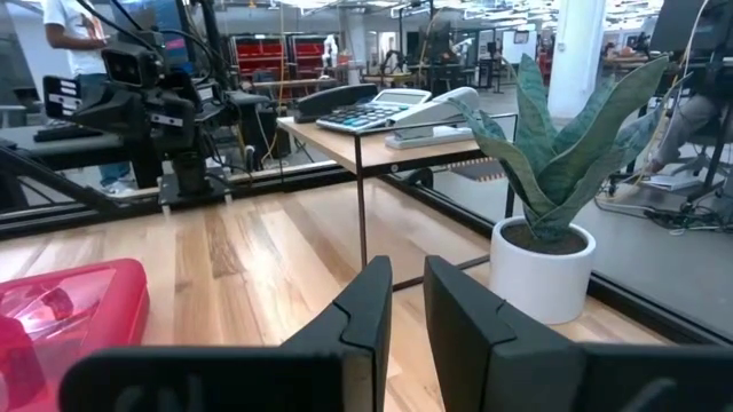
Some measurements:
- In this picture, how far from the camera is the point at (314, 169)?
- 84.1 centimetres
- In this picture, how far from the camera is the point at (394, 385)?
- 29.8 centimetres
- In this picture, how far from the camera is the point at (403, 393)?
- 29.1 centimetres
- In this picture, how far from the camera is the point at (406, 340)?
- 34.7 centimetres
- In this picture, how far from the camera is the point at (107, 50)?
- 50.5 centimetres
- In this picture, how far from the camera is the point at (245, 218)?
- 65.3 centimetres
